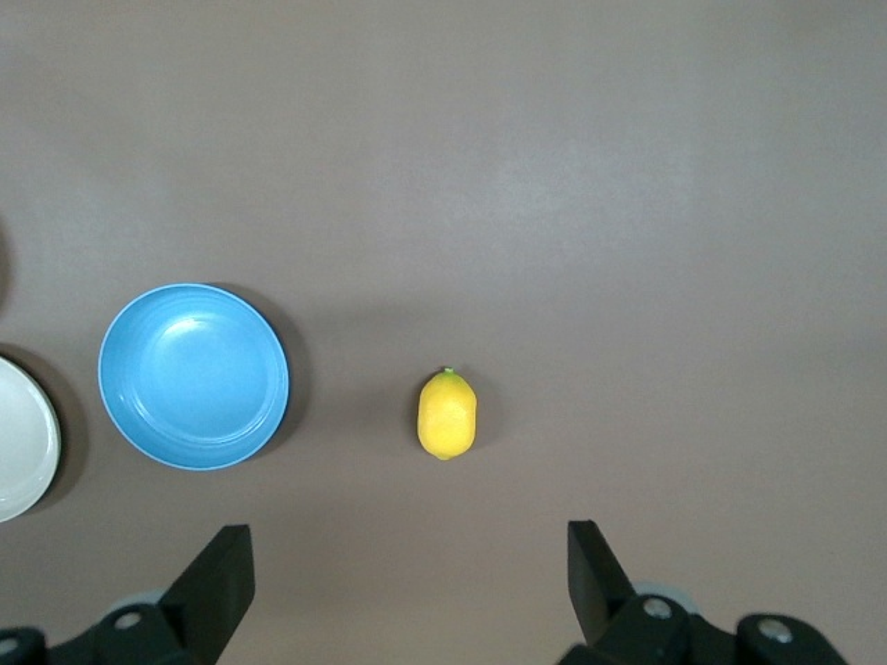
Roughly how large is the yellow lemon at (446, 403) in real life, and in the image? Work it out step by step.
True size ≈ 9.2 cm
Edge pixels: (446, 367), (446, 459)
Apparent size = 459 - 367 = 92 px
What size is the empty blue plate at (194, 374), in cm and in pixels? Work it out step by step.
True size ≈ 19.6 cm
Edge pixels: (99, 377), (288, 377)
Apparent size = 288 - 99 = 189 px
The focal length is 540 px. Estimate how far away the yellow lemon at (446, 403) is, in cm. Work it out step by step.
Distance from the camera = focal length × true size / apparent size = 540 × 9.2 / 92 = 54.0 cm
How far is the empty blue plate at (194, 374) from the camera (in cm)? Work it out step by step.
Distance from the camera = focal length × true size / apparent size = 540 × 19.6 / 189 = 56.0 cm
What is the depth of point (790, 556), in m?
0.598
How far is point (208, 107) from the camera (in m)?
0.534
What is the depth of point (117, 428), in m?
0.589
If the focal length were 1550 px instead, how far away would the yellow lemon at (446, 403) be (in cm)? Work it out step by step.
Distance from the camera = focal length × true size / apparent size = 1550 × 9.2 / 92 = 155.0 cm
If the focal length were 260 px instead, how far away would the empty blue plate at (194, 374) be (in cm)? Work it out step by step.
Distance from the camera = focal length × true size / apparent size = 260 × 19.6 / 189 = 27.0 cm
